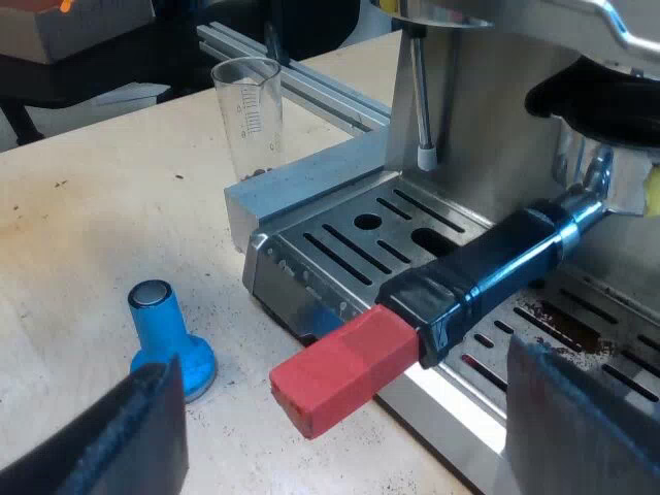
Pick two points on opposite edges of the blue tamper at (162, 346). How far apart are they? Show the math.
True size ~ 7.4 cm
Edge pixels: (129, 295), (196, 397)
Size in the image = sqrt((196 - 129)**2 + (397 - 295)**2) = 122 px
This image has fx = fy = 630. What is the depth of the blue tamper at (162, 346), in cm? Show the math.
Depth = focal length * true size / size in the image = 630 * 7.4 / 122 = 38.2 cm
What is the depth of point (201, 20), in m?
1.211
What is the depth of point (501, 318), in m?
0.350
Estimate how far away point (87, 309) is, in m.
0.445
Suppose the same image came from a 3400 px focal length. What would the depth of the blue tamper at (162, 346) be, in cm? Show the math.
Depth = focal length * true size / size in the image = 3400 * 7.4 / 122 = 206.2 cm
